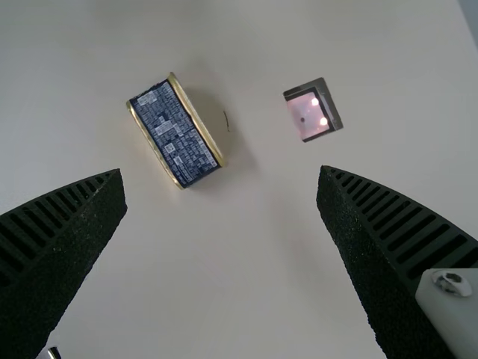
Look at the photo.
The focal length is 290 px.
Q1. gripper aperture needed for the can? Measure in centimetres.
A1. It measures about 4.9 cm.

Q2. how long is the thing, the can
Measure in centimetres.
A2. around 9.3 cm

